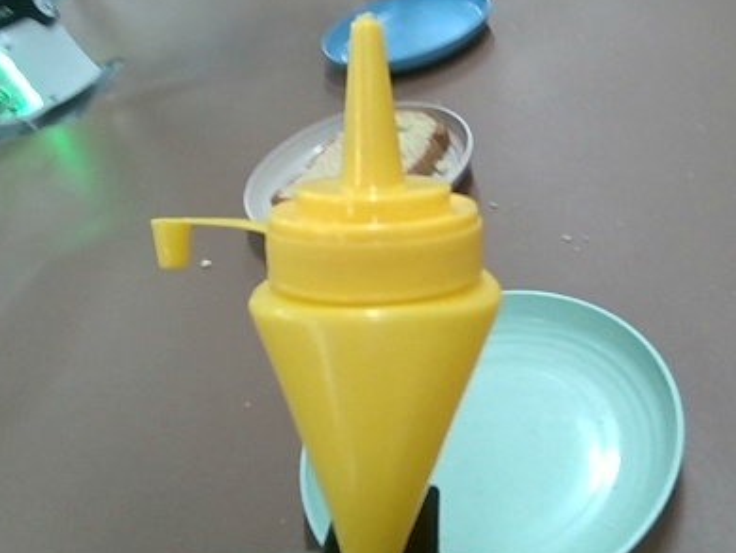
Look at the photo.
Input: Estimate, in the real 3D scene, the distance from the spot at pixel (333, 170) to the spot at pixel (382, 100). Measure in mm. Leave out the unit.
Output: 515
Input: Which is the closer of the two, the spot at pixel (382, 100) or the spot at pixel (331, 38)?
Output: spot at pixel (382, 100)
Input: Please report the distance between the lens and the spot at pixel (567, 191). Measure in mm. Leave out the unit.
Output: 547
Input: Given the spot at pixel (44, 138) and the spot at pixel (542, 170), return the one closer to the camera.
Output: spot at pixel (542, 170)
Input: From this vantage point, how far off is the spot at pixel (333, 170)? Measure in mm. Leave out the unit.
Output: 630
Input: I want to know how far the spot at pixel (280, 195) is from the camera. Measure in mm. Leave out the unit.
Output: 630
